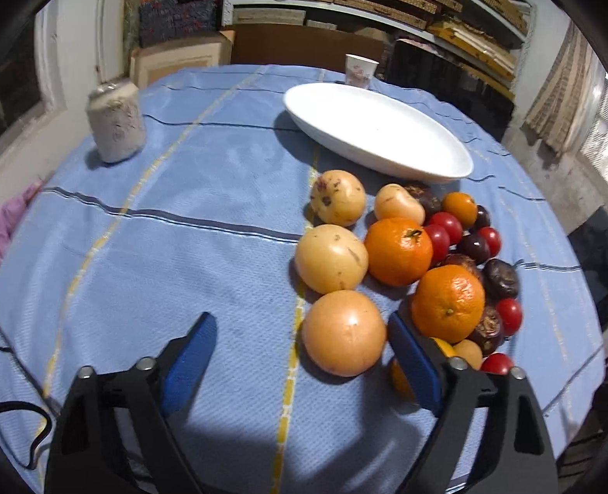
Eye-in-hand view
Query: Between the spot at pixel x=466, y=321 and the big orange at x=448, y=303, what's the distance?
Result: About 16 mm, straight-line.
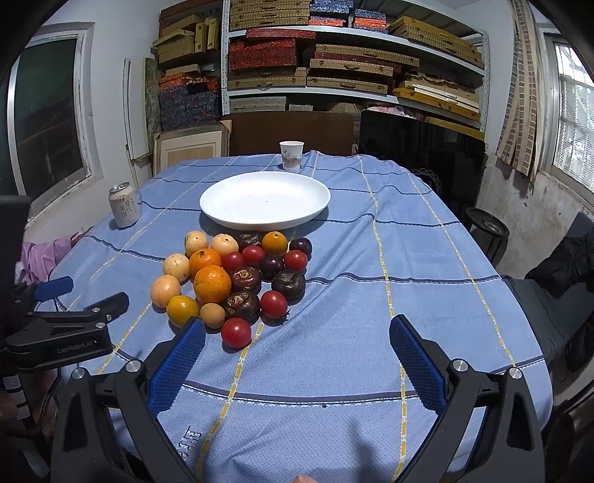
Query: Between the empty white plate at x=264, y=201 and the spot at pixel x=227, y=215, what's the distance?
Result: About 90 mm, straight-line.
